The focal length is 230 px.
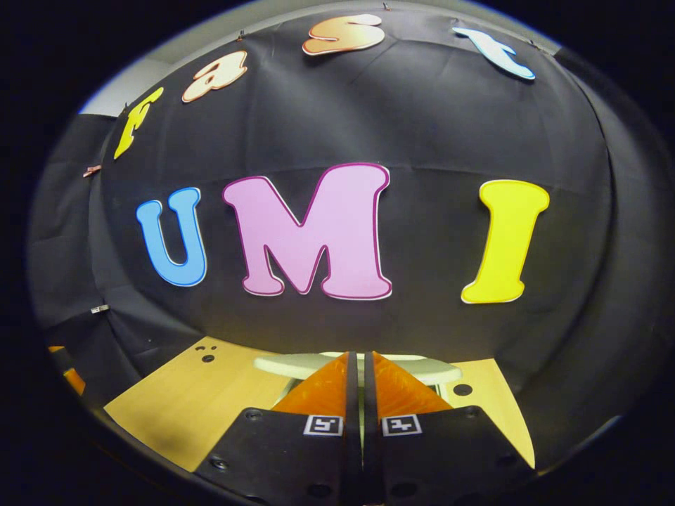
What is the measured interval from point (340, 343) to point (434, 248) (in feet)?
1.197

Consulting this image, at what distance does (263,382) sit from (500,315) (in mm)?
690

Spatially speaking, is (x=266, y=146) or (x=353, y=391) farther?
(x=266, y=146)

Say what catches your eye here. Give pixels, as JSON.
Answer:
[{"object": "lid", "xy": [288, 365]}]

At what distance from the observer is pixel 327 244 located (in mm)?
416

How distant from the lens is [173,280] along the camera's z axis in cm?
55.0

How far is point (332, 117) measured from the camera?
1.131 feet

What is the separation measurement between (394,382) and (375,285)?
337 millimetres

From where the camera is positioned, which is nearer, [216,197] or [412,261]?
[412,261]

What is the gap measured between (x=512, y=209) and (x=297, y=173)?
15.73 inches

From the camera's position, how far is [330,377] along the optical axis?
0.348 feet

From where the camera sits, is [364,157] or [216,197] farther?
[216,197]

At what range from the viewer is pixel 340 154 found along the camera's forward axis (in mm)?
362

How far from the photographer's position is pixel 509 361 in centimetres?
47.2

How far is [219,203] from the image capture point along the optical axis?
1.454 ft

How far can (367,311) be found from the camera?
1.545ft

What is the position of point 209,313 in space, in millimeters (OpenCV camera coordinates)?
(-410, 208, 611)

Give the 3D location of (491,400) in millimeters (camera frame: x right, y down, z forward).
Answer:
(396, 444, 364)
